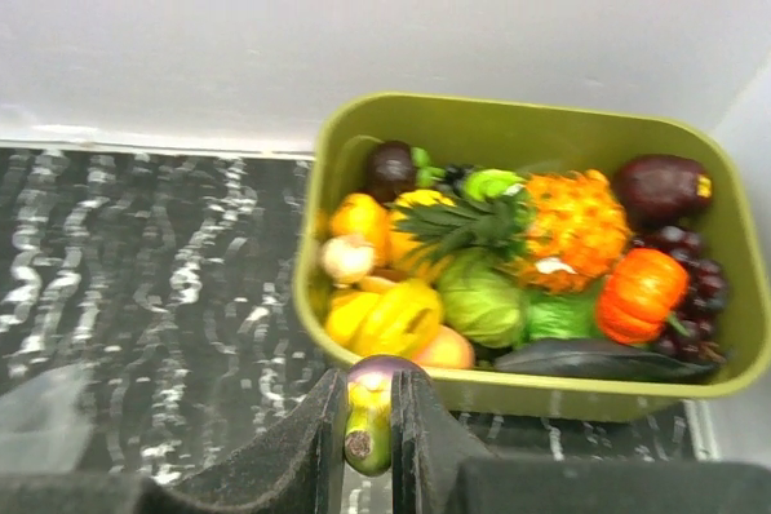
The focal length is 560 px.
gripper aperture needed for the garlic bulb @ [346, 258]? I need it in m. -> The garlic bulb @ [346, 258] is roughly 0.047 m across.
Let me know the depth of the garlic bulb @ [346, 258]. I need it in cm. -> Along the camera's viewing axis, the garlic bulb @ [346, 258] is 50.1 cm out.
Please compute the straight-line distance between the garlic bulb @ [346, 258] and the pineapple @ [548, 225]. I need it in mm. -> The garlic bulb @ [346, 258] and the pineapple @ [548, 225] sit about 177 mm from each other.
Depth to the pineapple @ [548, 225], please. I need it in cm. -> The z-distance from the camera to the pineapple @ [548, 225] is 43.3 cm.
